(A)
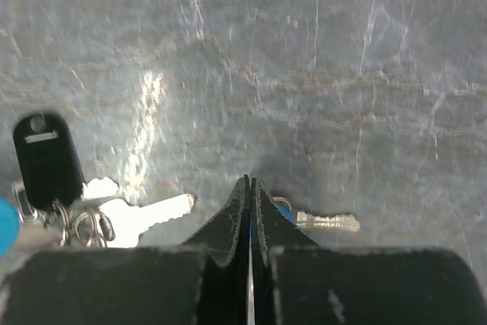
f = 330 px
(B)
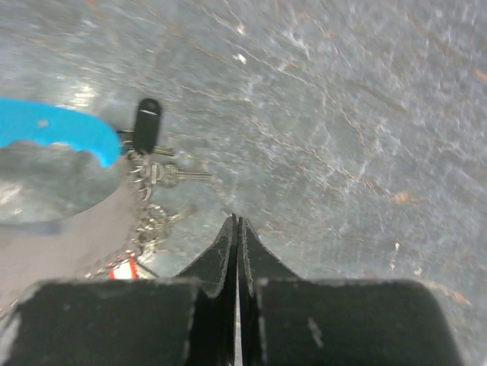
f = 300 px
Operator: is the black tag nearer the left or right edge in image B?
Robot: left
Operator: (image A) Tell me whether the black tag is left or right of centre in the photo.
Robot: left
